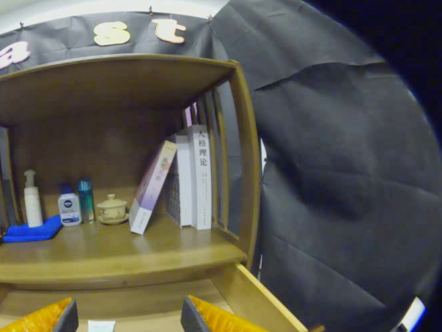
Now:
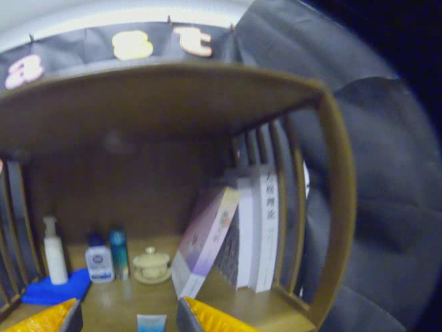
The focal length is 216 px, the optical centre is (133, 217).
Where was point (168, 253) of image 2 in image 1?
[127, 199]
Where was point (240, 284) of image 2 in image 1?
[183, 222]
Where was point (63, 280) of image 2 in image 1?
[38, 224]
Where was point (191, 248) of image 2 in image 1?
[142, 191]
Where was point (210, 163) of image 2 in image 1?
[164, 129]
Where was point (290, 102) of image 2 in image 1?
[215, 77]
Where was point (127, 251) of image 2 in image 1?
[93, 198]
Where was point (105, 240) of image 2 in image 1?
[75, 188]
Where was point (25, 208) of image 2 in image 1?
[10, 166]
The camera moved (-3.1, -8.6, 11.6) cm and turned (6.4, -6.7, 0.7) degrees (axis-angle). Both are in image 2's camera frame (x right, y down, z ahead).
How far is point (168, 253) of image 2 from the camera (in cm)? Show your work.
Same point in image 1: (127, 199)
Lens distortion: too large to triangulate
Depth ≈ 52.0 cm
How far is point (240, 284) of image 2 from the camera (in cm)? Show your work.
Same point in image 1: (183, 222)
Lens distortion: too large to triangulate
Depth ≈ 36.6 cm
